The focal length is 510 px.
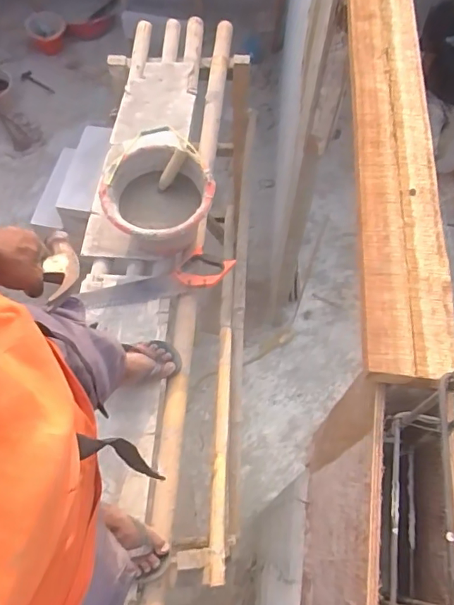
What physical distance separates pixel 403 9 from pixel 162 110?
930 mm

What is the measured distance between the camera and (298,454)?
2.606 metres

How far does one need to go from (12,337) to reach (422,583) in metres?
0.550

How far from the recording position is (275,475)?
8.435 ft

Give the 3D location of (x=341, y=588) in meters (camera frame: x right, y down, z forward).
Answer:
(0.146, 0.363, 0.644)

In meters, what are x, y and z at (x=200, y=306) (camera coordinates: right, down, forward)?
(-0.135, 0.018, 2.588)

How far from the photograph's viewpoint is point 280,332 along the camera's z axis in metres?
2.937

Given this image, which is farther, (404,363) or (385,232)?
(385,232)

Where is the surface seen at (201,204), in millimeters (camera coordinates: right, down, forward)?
(-64, -248, 1275)

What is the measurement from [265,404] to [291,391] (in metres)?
0.174

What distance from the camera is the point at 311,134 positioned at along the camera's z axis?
1.589m

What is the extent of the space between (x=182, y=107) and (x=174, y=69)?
17.3 cm

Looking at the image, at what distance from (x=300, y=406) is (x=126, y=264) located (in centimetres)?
163.3

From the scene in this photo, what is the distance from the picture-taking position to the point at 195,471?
2.620 metres

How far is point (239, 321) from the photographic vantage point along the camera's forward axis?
1.969 meters

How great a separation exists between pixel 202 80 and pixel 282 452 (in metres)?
1.800

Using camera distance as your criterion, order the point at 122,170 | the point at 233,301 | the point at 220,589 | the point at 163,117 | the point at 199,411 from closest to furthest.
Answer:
1. the point at 122,170
2. the point at 163,117
3. the point at 233,301
4. the point at 220,589
5. the point at 199,411

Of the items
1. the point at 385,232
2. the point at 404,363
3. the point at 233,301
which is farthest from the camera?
the point at 233,301

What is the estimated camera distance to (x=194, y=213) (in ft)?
4.114

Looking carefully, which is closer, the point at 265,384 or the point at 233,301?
the point at 233,301

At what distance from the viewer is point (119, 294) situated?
1377 mm

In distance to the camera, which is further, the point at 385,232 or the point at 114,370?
the point at 114,370

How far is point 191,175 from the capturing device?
4.379 ft
